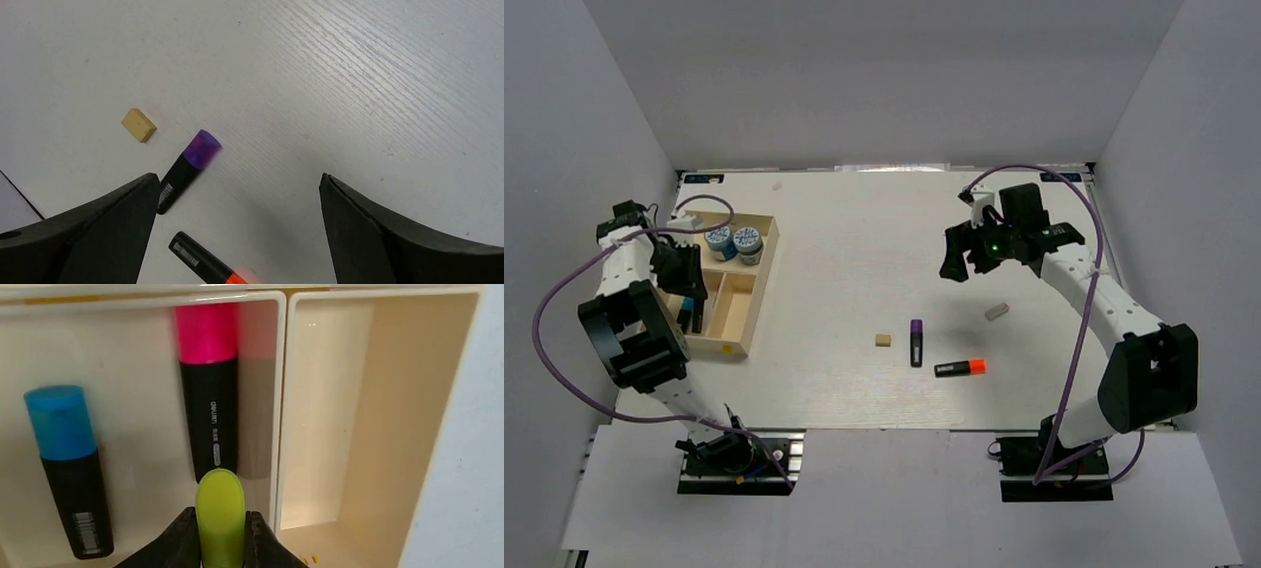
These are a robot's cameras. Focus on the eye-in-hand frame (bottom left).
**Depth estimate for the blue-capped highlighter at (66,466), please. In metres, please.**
0.191 m

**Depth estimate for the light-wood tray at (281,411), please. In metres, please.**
0.148 m

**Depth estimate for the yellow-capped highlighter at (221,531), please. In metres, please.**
0.135 m

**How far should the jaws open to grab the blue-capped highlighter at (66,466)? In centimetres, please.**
2.6 cm

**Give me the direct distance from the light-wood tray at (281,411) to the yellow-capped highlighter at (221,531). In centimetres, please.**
5.0 cm

